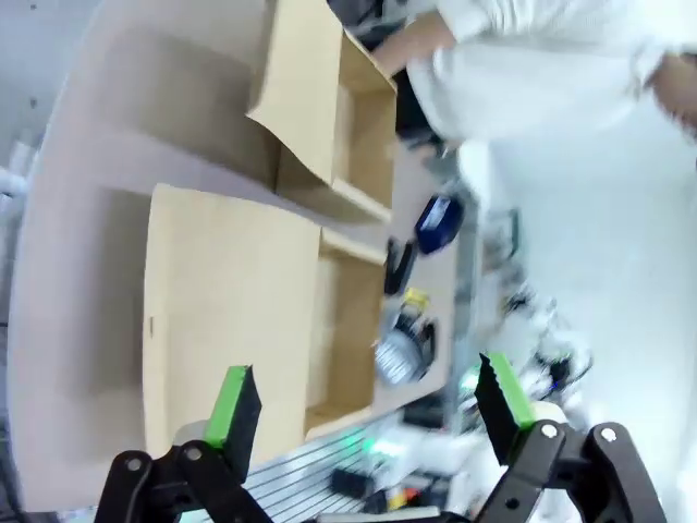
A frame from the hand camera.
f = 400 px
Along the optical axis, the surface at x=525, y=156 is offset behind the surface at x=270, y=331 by 275.9 centimetres.
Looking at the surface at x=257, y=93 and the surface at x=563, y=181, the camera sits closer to the surface at x=257, y=93.
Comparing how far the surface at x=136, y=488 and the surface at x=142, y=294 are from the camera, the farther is the surface at x=142, y=294.
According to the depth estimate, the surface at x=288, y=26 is 31.9 centimetres from the camera.
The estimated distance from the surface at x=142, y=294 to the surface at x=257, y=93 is 20.7 centimetres.
